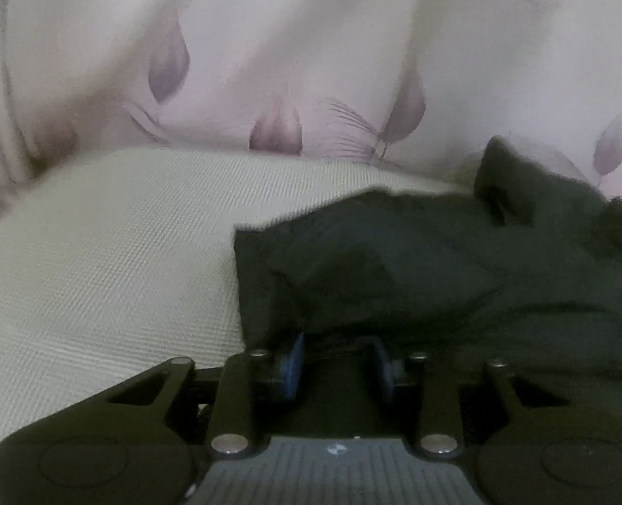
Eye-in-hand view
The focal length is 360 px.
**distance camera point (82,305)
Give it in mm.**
181 mm.

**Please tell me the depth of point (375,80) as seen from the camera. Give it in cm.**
30.8 cm.

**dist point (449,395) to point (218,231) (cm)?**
20.8 cm.

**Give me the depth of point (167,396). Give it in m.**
0.073 m.

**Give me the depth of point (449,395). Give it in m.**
0.073 m.

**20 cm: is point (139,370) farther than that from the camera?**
Nope.

